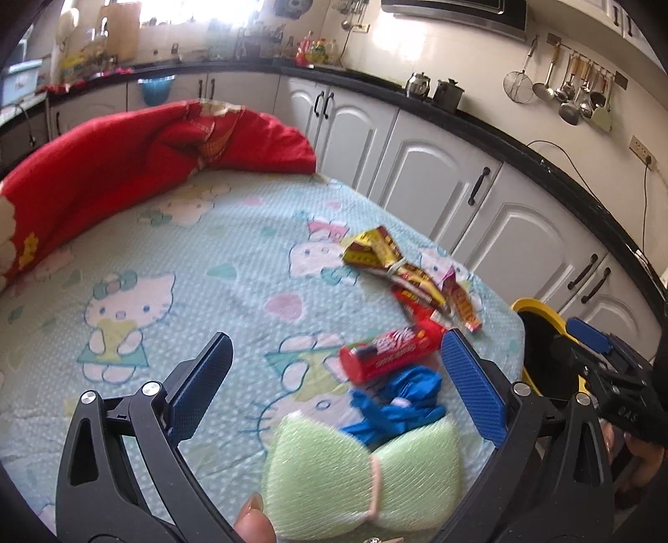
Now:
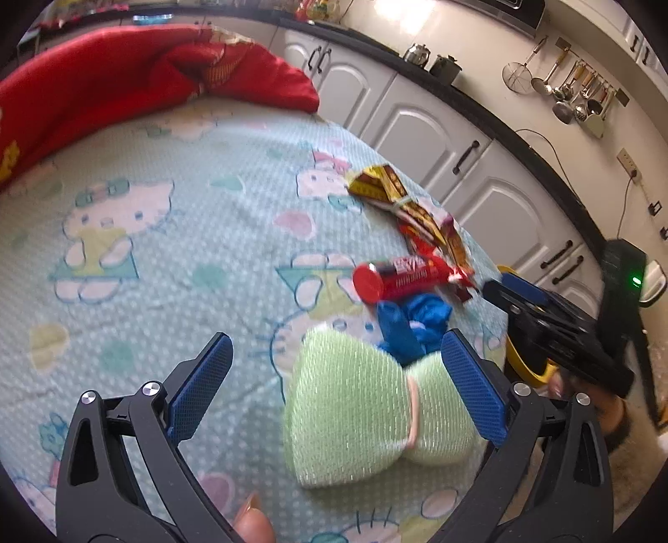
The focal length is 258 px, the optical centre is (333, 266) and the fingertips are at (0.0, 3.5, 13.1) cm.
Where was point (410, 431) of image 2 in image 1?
[370, 504]
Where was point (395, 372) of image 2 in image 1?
[358, 457]
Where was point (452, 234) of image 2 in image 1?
[455, 287]
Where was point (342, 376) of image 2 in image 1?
[307, 458]
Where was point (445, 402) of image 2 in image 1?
[411, 480]
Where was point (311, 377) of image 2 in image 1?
[281, 457]
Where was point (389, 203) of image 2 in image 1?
[384, 269]
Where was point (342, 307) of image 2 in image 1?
[326, 387]
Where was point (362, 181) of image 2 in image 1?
[355, 250]
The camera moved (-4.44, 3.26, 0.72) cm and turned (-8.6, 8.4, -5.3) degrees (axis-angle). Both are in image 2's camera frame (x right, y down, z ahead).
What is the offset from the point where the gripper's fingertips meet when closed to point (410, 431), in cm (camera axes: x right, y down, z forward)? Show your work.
Match in image 1: (370, 504)
Lens distortion: too large to triangulate
Estimated depth ~ 10.5 cm
Right of the camera ~ 3.8 cm
Down from the camera ~ 8.2 cm
Offset = (right, down, depth) - fingertips = (3.8, 8.2, 10.5) - (0.0, 3.5, 13.1) = (3.8, 4.7, -2.6) cm
If I closed now, would that point be between the fingertips? no
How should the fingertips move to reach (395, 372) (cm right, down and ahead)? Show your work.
Match in image 1: (358, 457)
Lens distortion: large, but it has little effect on this depth
With the camera's turn undone = (358, 457) rotated by (8.6, -8.4, 5.3) degrees = (305, 403)
Disparity in x = 305 - 395 = -90 px
Pixels from centre = 305 - 333 = -28 px
Depth = (focal length * move right - pixels from centre * move ahead) / disparity = (258 * (-4.44) - (-28) * 0.72) / (-90) = (-1145.52 - (-20.16)) / (-90) = -1125.36 / (-90) = 12.5 cm
Right of the camera ~ 3.3 cm
Down from the camera ~ 5.7 cm
Offset = (right, down, depth) - fingertips = (3.3, 5.7, 12.5) - (0.0, 3.5, 13.1) = (3.3, 2.2, -0.6) cm
If I closed now, would that point be between the fingertips? no
